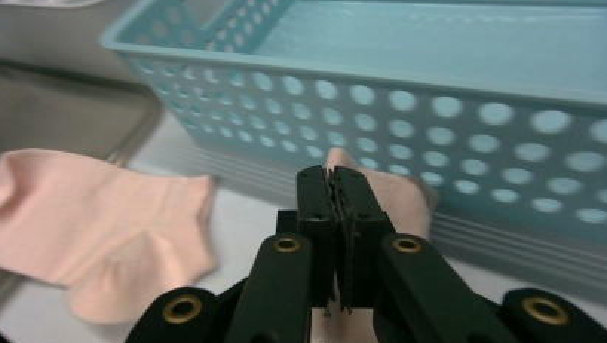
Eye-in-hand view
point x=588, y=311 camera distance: 12.6 cm
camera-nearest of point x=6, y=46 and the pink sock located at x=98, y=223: the pink sock located at x=98, y=223
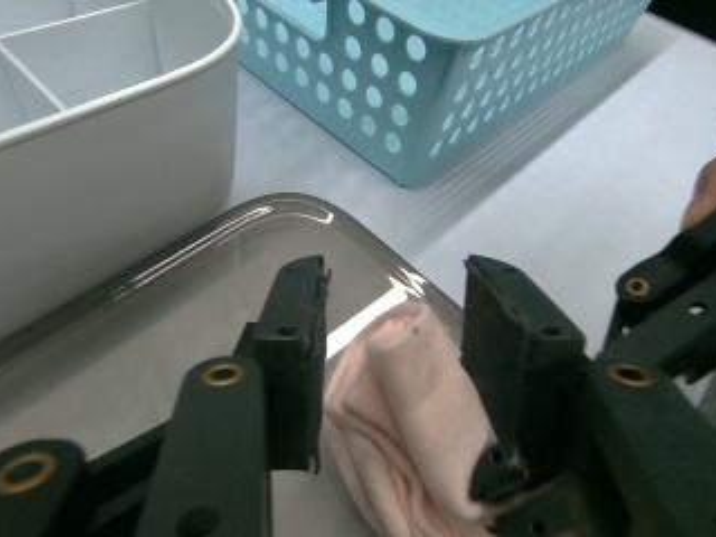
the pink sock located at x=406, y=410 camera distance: 12.2 cm
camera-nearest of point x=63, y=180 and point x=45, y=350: point x=63, y=180
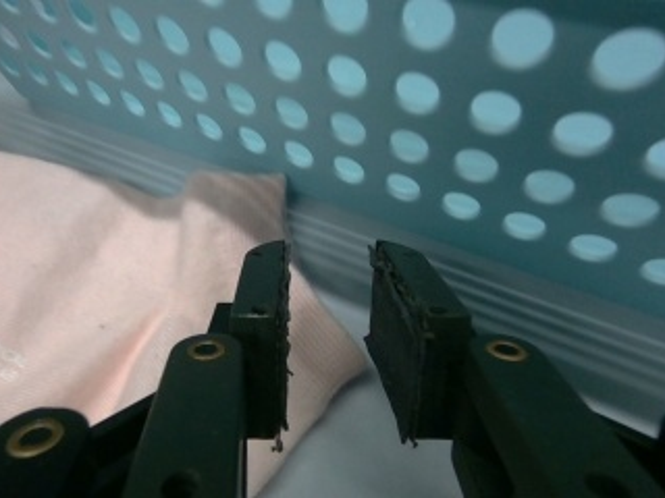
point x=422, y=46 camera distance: 8.1 cm
